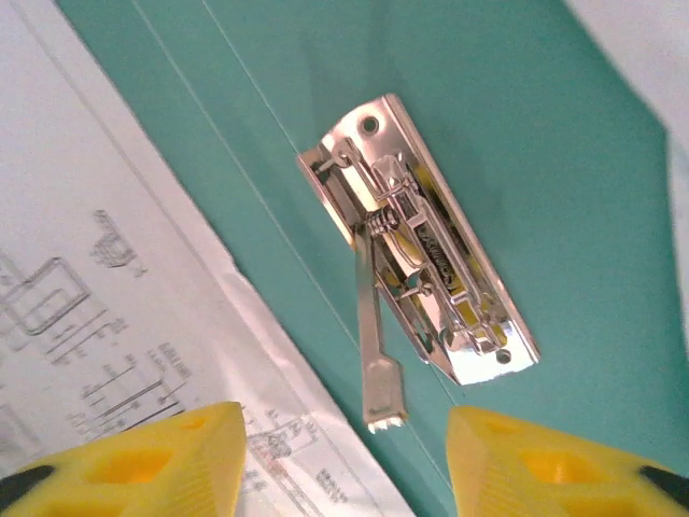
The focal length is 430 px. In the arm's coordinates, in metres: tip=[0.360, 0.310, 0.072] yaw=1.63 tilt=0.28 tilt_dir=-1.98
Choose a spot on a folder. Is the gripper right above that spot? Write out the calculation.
Folder: at (560, 129)
Where the gripper would land: (389, 319)
Gap right in the image ≈ 0.046 m
Gap up in the image ≈ 0.063 m
Image right, in the arm's axes = (cos(yaw), sin(yaw)) = (cos(1.63), sin(1.63)) = (-0.059, 0.998)
Image up, in the arm's axes = (-sin(yaw), cos(yaw)) = (-0.998, -0.059)
Move = gap right * image right + gap up * image up = 0.046 * (-0.059, 0.998) + 0.063 * (-0.998, -0.059) = (-0.066, 0.042) m
Goal = tip + move = (0.360, 0.310) + (-0.066, 0.042) = (0.294, 0.352) m
Length of the move = sqrt((-0.066)^2 + 0.042^2) = 0.078 m
Lined up (within 0.02 m)? 0.078 >= 0.02, so no
